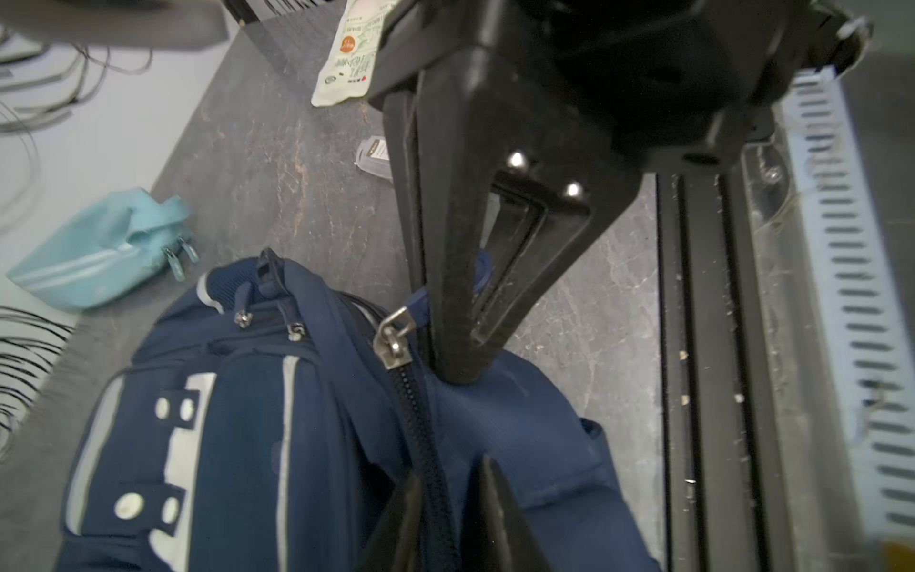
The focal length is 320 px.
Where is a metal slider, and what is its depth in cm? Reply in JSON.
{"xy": [389, 342], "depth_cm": 9.5}
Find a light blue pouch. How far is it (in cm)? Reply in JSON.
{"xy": [128, 235], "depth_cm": 37.8}
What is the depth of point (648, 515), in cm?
20.3
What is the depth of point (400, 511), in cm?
7.1
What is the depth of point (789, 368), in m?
0.206
